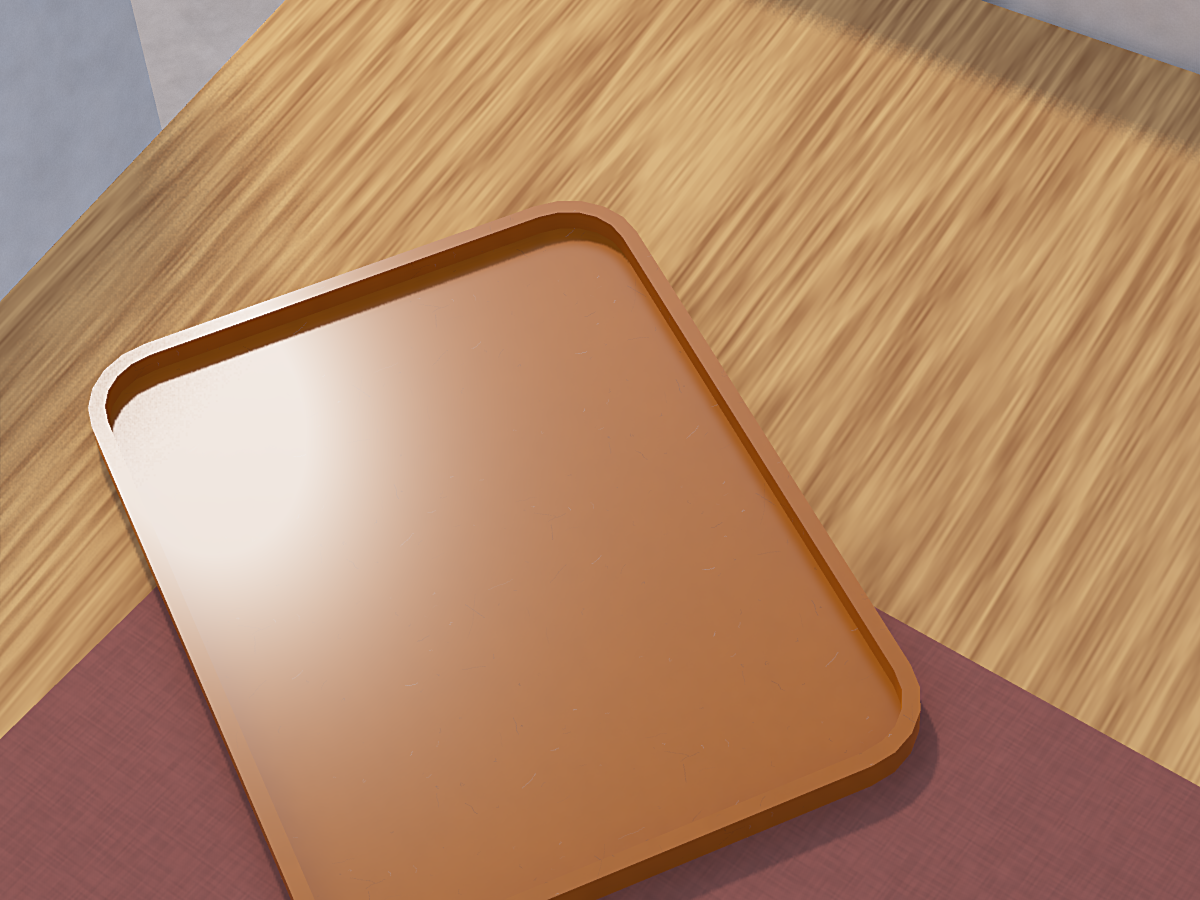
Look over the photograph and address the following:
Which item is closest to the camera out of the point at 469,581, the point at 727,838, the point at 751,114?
the point at 727,838

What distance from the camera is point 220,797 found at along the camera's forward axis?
0.893 metres

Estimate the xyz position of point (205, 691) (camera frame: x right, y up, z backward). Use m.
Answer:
(-0.127, -0.078, -0.905)

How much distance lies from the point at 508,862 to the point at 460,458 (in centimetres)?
16.3

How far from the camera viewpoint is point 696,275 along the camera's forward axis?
40.36 inches

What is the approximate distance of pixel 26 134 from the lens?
4.620ft

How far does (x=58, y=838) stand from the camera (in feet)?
2.907

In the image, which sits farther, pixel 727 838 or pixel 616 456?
pixel 616 456

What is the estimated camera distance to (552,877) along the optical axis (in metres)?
0.864

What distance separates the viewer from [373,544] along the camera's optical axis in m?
0.950

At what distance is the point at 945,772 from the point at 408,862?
0.170m

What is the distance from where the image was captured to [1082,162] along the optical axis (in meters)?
1.051

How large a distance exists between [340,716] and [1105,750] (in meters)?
0.244

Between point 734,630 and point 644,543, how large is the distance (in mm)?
47

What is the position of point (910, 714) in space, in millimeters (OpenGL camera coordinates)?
(98, -83, -884)

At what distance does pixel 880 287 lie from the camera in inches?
40.02

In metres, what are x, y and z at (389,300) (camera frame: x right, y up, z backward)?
(-0.076, 0.054, -1.020)

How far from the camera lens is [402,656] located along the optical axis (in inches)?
36.20

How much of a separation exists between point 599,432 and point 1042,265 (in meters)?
0.177

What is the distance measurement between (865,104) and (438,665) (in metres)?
0.301

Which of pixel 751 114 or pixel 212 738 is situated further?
pixel 751 114

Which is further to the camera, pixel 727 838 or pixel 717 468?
pixel 717 468

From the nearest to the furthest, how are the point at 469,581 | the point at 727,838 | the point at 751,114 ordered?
the point at 727,838 → the point at 469,581 → the point at 751,114
